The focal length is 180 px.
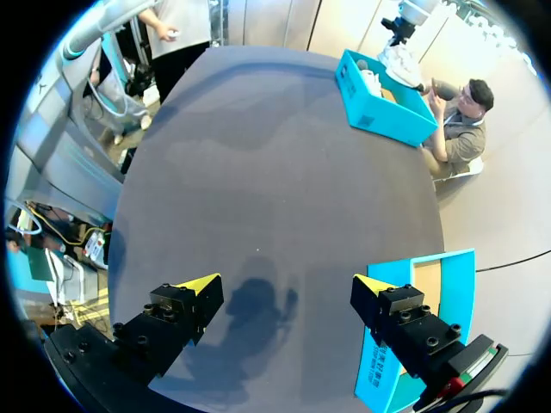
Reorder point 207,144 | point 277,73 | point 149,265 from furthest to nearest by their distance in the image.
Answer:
point 277,73 → point 207,144 → point 149,265

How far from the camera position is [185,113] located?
437 mm

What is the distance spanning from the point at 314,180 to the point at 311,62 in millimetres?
646

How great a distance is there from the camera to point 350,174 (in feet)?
1.444

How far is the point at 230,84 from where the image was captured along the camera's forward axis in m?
0.498

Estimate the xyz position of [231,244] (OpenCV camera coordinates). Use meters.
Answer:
(-0.113, 0.067, 0.348)

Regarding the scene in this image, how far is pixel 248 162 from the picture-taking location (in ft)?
1.343

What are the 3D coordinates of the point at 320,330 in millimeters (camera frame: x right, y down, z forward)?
(69, 250, 316)

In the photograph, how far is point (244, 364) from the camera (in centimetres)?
27.1

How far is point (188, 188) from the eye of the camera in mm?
369

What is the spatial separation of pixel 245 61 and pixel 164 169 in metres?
0.585

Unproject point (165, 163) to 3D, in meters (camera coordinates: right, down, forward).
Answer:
(-0.313, -0.123, 0.379)

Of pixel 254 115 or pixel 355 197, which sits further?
pixel 254 115

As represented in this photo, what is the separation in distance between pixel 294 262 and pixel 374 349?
269mm

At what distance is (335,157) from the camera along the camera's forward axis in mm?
449

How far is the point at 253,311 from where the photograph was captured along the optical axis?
313 mm

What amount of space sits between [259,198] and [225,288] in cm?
20.2

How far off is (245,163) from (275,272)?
0.251m

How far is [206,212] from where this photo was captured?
0.360 meters

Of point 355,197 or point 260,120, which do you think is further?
point 260,120

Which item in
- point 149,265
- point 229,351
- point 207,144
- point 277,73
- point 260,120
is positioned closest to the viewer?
point 229,351

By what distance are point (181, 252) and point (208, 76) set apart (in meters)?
0.644

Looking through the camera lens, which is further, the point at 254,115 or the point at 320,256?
the point at 254,115
